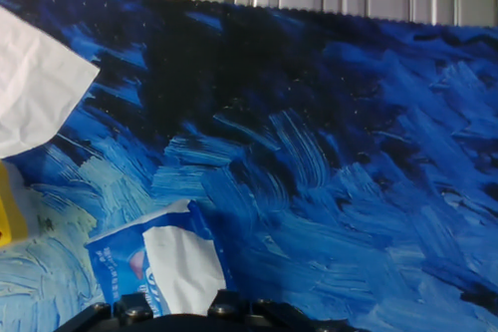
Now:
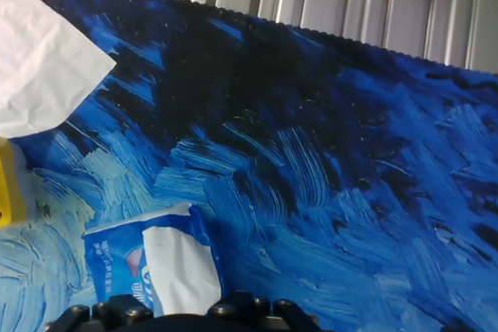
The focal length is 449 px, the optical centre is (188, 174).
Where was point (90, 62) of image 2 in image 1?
[73, 72]
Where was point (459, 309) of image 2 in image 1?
[477, 273]
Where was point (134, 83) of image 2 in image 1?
[120, 87]
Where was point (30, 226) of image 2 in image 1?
[35, 242]
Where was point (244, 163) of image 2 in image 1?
[239, 152]
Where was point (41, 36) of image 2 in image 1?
[23, 53]
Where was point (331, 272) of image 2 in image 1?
[340, 251]
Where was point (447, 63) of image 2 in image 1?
[434, 22]
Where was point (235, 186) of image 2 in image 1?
[233, 177]
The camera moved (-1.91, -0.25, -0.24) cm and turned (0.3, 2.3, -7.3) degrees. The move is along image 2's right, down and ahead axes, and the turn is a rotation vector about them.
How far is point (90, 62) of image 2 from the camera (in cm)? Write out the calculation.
Match in image 1: (73, 72)
Lens distortion: small
With the camera's turn undone = (73, 72) rotated by (-0.3, -2.3, 7.3) degrees = (68, 58)
Parallax in x = 68 - 90 = -22 px
Pixels from centre = 68 - 188 = -120 px
Depth = (focal length × move right - pixels from centre × move ahead) / parallax = (449 × (-1.91) - (-120) × (-0.24)) / (-22) = (-857.59 - 28.8) / (-22) = -886.39 / (-22) = 40.3 cm
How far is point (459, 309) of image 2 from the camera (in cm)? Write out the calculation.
Match in image 1: (477, 273)
Lens distortion: small
With the camera's turn undone = (477, 273) rotated by (-0.3, -2.3, 7.3) degrees = (438, 307)
Parallax in x = 438 - 459 = -21 px
Pixels from centre = 438 - 188 = 250 px
Depth = (focal length × move right - pixels from centre × move ahead) / parallax = (449 × (-1.91) - 250 × (-0.24)) / (-21) = (-857.59 - (-60)) / (-21) = -797.59 / (-21) = 38.0 cm
